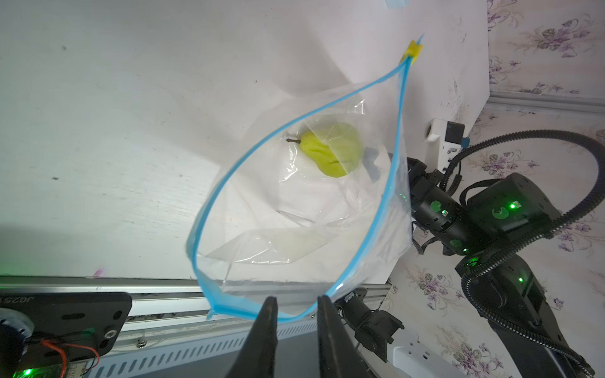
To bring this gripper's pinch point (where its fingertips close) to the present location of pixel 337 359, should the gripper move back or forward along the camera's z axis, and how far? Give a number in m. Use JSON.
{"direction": "back", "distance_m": 0.034}

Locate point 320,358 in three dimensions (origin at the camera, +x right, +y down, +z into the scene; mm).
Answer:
(8, 57, 75)

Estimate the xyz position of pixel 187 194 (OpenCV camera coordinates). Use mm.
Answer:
(-123, 9, 234)

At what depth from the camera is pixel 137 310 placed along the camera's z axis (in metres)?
0.247

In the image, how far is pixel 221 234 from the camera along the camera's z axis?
275mm

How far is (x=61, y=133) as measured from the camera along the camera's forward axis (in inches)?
6.35

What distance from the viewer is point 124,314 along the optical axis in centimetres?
23.0

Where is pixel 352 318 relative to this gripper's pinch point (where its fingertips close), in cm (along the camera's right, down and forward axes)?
(13.7, 26.3, 44.0)

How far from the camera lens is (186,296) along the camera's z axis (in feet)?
0.923

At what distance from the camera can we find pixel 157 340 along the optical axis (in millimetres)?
276

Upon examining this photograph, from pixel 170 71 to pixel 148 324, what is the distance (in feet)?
0.904

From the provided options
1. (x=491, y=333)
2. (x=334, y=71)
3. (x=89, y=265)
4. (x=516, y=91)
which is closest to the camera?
(x=89, y=265)

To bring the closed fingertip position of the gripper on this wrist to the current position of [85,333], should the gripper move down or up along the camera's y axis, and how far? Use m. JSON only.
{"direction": "down", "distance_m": 0.087}

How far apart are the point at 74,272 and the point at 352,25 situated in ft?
1.329

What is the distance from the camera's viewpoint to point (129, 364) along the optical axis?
264mm

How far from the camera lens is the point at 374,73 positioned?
0.341m

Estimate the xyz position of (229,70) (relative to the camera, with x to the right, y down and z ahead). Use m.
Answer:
(-0.070, -0.110, 0.214)

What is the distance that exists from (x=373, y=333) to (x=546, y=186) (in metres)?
0.662

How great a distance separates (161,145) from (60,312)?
17.0cm

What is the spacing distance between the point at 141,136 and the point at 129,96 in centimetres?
3.2

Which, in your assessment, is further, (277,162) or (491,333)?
(491,333)

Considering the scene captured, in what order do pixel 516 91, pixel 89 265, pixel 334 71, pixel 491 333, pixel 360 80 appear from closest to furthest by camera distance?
pixel 89 265, pixel 334 71, pixel 360 80, pixel 491 333, pixel 516 91

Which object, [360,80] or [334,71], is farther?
[360,80]

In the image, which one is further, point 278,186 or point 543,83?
point 543,83

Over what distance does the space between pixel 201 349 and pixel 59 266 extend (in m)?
0.228

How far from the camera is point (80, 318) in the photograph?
20.5 cm

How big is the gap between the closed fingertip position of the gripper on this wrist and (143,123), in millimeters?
196
